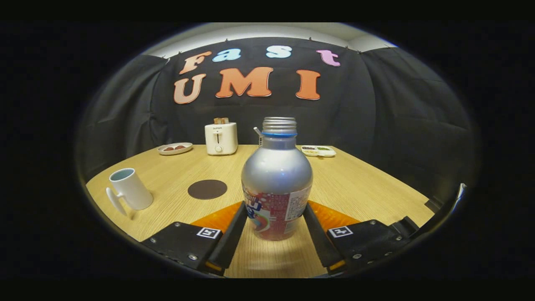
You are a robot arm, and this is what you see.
- the silver bottle located at (276, 175) measured width: 6.2 cm
- further back: the silver bottle located at (276, 175) or the wooden table located at (359, 184): the wooden table
- the dark round coaster located at (207, 189) vs the white toaster located at (221, 138) closest: the dark round coaster
